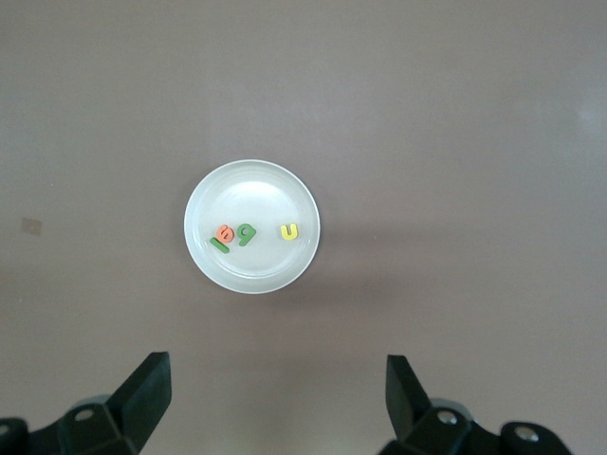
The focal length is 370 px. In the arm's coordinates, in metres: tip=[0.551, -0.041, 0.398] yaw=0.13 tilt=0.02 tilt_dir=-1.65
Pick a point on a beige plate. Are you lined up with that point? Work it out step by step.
Beige plate: at (252, 190)
Spot straight below the gripper: (297, 232)
Gap right in the picture ≈ -0.065 m
Gap up in the picture ≈ 0.064 m
Picture right, in the arm's axes = (cos(yaw), sin(yaw)) = (cos(0.13), sin(0.13)) = (0.992, 0.130)
Picture up, in the arm's axes = (-sin(yaw), cos(yaw)) = (-0.130, 0.992)
Move = gap right × picture right + gap up × picture up = -0.065 × (0.992, 0.130) + 0.064 × (-0.130, 0.992) = (-0.073, 0.055) m
New position = tip + move = (0.551, -0.041) + (-0.073, 0.055) = (0.478, 0.014) m
Distance to move = √((-0.073)² + 0.055²) = 0.091 m
Lined up (within 0.02 m)? 0.091 ≥ 0.02, so no
